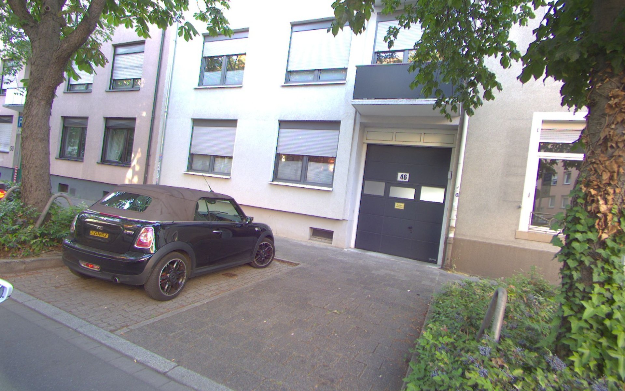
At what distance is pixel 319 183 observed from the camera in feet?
31.4

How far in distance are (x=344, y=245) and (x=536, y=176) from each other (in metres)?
4.92

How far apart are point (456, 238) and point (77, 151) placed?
17075 millimetres

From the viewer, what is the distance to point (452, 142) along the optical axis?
8.49m

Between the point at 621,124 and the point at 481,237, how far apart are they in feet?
19.7

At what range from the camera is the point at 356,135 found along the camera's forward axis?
909 cm

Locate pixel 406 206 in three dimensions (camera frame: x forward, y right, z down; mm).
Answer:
(9028, 2599, 49)

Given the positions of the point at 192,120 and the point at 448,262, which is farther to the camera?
the point at 192,120

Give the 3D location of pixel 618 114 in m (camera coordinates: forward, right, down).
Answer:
(2.14, 2.03, -0.58)

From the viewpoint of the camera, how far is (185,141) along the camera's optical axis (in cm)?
1171

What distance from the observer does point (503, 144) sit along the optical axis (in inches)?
297

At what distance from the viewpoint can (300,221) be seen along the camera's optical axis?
979 centimetres

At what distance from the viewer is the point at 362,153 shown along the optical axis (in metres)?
9.55

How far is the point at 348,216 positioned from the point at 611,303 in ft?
23.3

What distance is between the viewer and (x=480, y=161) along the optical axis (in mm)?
7755

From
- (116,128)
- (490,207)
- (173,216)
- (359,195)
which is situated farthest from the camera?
(116,128)

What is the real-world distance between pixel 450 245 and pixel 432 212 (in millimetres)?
1209

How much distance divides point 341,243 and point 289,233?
5.62ft

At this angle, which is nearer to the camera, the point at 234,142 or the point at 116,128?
the point at 234,142

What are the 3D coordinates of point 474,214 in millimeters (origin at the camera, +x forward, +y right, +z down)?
(7767, 3875, 248)

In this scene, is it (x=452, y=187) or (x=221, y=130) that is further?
(x=221, y=130)

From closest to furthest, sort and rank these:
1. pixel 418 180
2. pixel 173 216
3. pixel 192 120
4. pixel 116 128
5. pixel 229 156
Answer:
1. pixel 173 216
2. pixel 418 180
3. pixel 229 156
4. pixel 192 120
5. pixel 116 128

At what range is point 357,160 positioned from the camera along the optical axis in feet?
30.2
